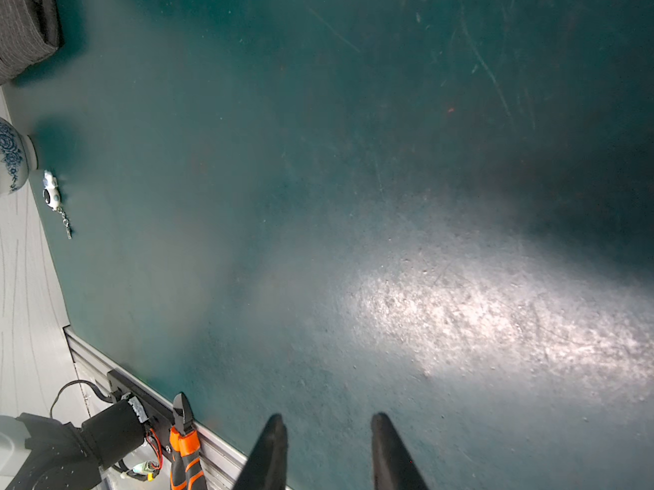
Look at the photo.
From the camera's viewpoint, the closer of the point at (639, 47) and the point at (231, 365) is the point at (639, 47).
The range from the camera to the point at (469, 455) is 6.8 in.
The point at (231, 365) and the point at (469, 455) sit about 7.8 in from each other.
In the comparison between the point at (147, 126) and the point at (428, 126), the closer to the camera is the point at (428, 126).
